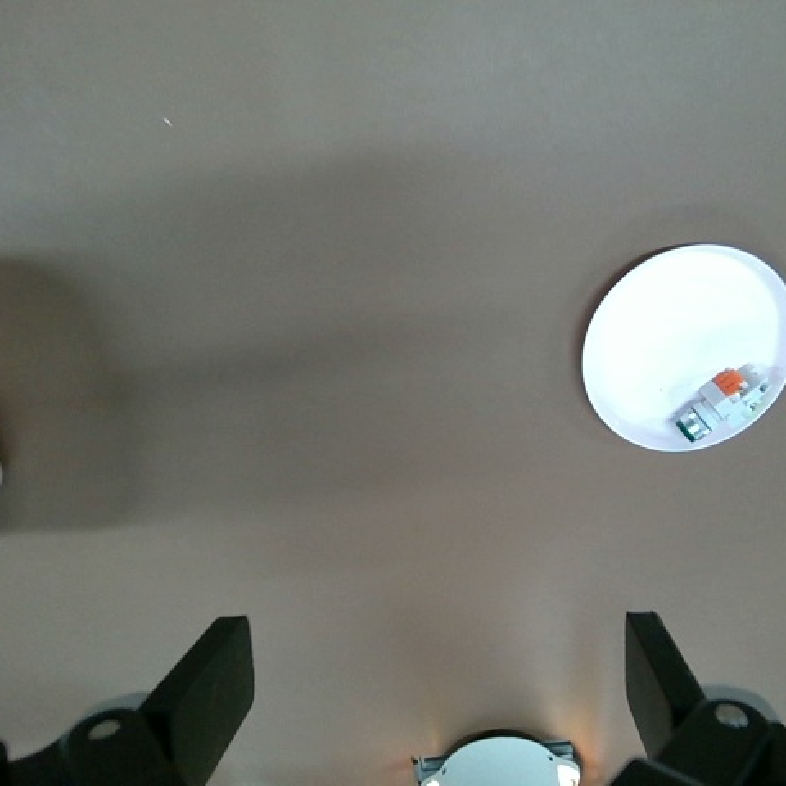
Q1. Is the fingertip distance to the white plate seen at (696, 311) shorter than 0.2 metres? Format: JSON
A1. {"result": false}

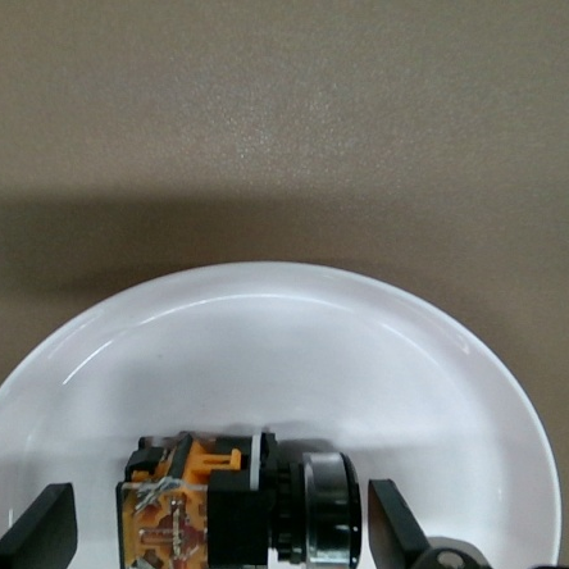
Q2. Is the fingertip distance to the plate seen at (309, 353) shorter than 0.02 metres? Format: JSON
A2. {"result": false}

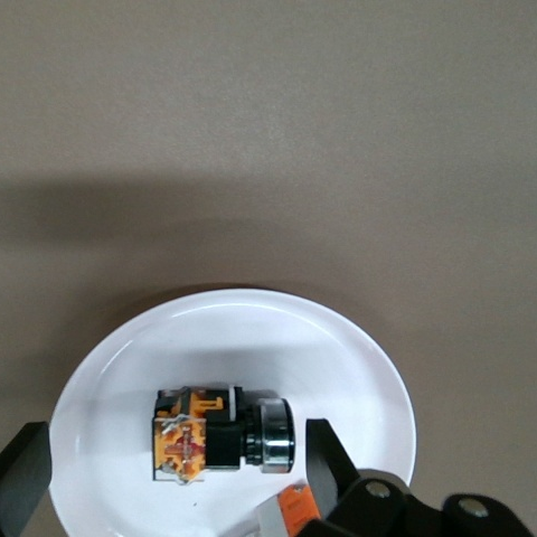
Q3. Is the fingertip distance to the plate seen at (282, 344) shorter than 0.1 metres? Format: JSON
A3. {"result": true}

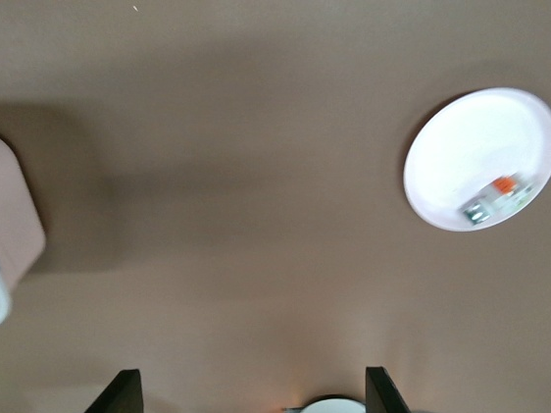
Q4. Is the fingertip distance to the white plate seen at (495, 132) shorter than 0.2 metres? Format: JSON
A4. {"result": false}

